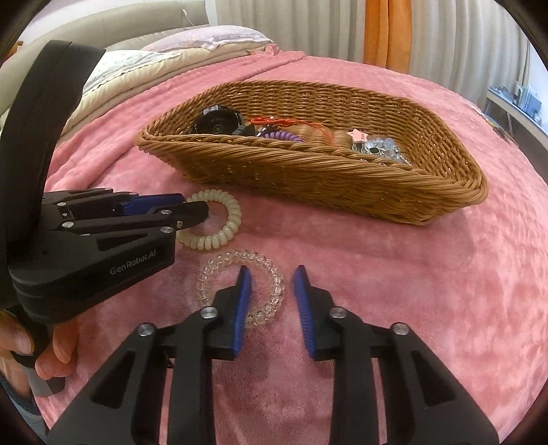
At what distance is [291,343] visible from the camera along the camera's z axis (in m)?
0.097

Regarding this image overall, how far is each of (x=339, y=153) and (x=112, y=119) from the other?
479 millimetres

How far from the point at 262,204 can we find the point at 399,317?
126 mm

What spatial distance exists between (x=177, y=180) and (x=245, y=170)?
91 millimetres

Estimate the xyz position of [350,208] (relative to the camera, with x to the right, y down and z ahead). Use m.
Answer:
(0.057, -0.011, 0.151)

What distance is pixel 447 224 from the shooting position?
0.137 meters

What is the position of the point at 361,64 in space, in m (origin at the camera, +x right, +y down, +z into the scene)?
(0.488, -0.876, 0.851)

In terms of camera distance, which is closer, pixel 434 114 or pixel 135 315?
pixel 135 315

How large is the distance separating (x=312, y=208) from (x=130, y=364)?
0.150 meters

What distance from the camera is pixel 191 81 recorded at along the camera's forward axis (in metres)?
0.489

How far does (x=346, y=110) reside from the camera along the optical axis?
223 millimetres

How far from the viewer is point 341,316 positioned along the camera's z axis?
0.076 meters

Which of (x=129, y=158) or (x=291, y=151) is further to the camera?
(x=129, y=158)

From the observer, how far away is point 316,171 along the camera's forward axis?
109 mm

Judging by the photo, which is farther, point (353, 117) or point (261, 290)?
point (353, 117)

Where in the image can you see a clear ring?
(274,274)

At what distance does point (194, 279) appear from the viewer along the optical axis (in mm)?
126

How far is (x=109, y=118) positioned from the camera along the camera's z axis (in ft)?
1.028
